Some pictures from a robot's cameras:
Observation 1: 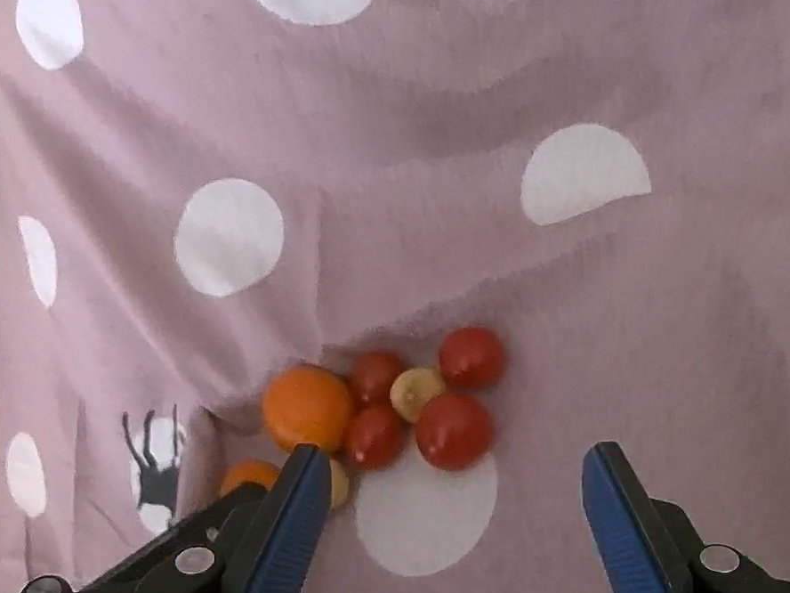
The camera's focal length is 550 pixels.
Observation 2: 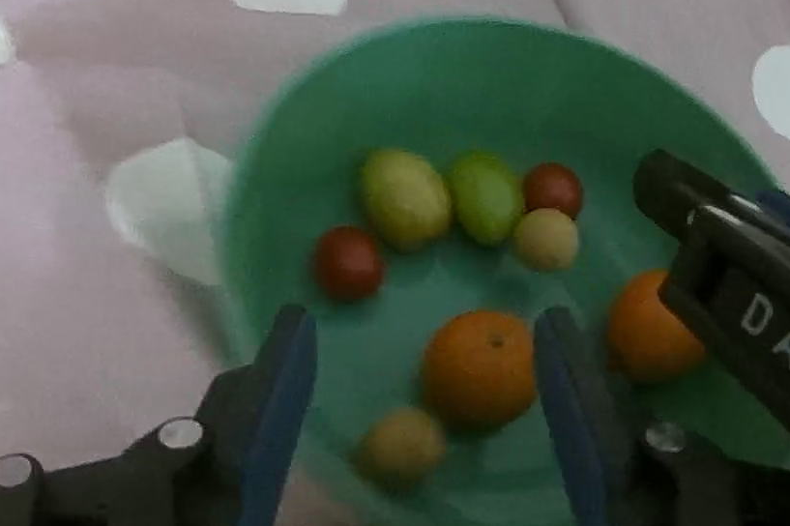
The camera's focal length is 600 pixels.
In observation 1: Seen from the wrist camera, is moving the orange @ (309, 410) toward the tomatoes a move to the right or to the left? right
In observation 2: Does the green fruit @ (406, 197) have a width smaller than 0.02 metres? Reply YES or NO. NO.
